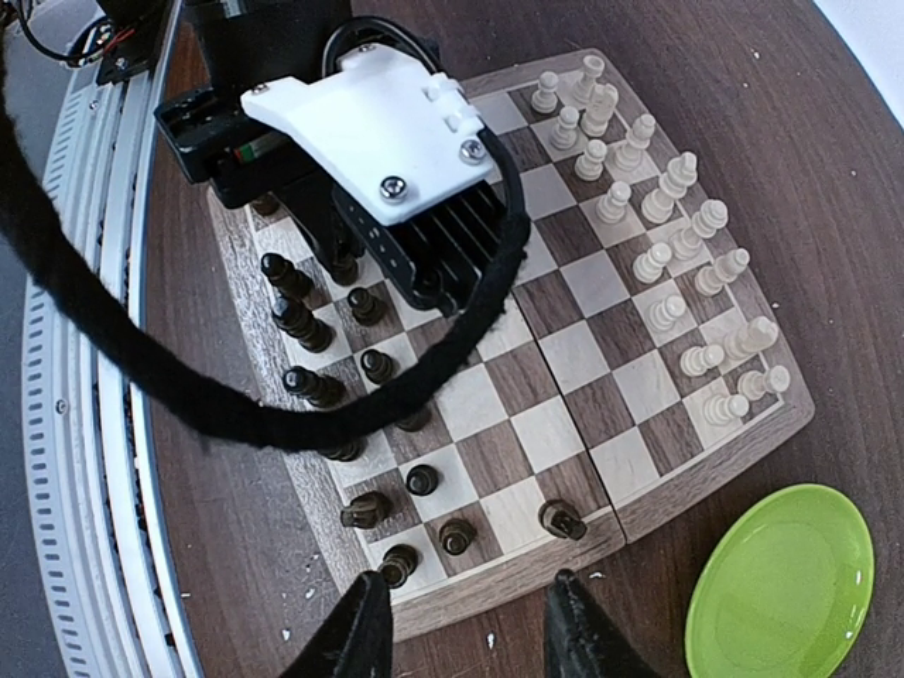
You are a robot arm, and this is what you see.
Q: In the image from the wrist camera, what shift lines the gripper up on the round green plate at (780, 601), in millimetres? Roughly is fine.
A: That's 198 mm to the right and 153 mm down.
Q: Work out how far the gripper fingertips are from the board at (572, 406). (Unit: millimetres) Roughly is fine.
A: 152 mm from the fingertips.
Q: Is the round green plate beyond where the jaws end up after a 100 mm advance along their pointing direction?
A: No.
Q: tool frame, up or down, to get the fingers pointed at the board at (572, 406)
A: For pointing at the board at (572, 406), the required vertical shift in the gripper's frame is down.
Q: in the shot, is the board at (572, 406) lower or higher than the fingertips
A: The board at (572, 406) is higher in the shot.
